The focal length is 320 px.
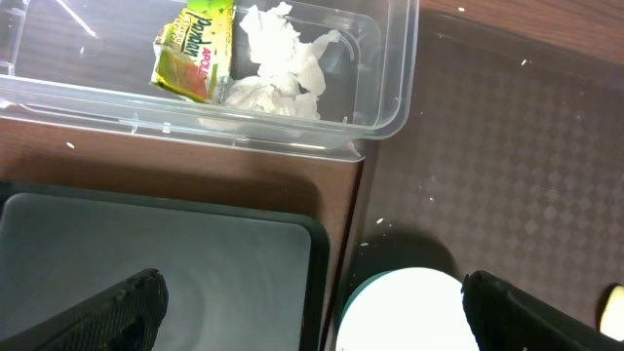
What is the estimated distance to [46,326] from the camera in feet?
0.199

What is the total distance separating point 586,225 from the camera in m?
0.308

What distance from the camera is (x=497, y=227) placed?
0.298 metres

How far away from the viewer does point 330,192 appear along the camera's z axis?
28.4 cm

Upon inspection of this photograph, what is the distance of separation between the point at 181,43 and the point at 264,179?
0.129 m

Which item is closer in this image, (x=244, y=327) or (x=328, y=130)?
(x=328, y=130)

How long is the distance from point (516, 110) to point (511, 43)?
0.231 ft

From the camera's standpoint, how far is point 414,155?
0.295 meters

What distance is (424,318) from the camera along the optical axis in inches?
10.45

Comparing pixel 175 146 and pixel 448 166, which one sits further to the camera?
pixel 448 166

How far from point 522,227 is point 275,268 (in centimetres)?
23.6

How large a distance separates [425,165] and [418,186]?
21 millimetres

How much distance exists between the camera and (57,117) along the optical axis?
262 millimetres

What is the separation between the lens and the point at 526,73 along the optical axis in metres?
0.318

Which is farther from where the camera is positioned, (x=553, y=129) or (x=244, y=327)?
(x=553, y=129)

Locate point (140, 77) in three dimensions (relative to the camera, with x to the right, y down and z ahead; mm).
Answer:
(-151, -86, 272)

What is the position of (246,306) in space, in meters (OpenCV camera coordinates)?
(-0.057, 0.109, 0.264)

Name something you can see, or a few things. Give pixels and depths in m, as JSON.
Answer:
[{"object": "black tray", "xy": [166, 263], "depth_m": 0.260}, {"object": "white tissue", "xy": [278, 62], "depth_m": 0.260}, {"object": "yellow-green wrapper", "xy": [193, 49], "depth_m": 0.256}]
